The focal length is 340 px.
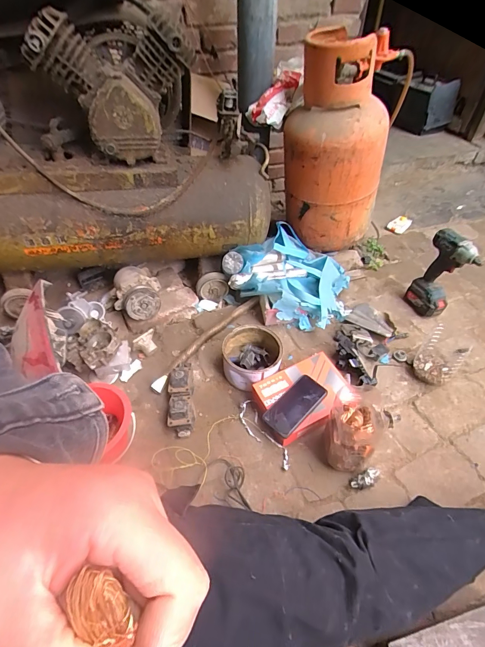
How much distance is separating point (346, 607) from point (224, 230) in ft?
2.738

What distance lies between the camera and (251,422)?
80.9 centimetres

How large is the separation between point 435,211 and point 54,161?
146.2cm

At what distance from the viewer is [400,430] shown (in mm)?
803

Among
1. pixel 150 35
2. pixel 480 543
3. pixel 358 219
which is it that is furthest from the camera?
pixel 358 219

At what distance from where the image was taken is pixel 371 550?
47.0cm

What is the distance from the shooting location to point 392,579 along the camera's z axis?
1.554 feet

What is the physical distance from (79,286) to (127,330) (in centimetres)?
27.2

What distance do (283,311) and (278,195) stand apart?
2.449ft

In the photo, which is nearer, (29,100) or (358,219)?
(29,100)

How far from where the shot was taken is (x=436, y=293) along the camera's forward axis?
3.304ft

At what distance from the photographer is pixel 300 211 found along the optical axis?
3.735 feet

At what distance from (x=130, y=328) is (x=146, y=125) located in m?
0.533

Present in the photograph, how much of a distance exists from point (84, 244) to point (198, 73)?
0.642m

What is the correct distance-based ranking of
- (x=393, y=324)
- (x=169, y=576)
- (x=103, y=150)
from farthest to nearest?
(x=393, y=324) > (x=103, y=150) > (x=169, y=576)

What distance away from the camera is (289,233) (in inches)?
46.38

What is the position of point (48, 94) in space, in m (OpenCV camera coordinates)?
(-0.488, -0.575, 0.856)

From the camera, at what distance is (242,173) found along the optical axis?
3.032 ft

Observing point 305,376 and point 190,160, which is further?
point 190,160

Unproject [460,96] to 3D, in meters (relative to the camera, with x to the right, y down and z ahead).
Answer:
(1.204, -1.254, 1.882)

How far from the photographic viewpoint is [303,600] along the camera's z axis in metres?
0.405

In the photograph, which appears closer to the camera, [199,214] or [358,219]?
[199,214]

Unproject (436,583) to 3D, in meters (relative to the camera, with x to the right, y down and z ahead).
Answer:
(0.288, 0.385, 0.504)
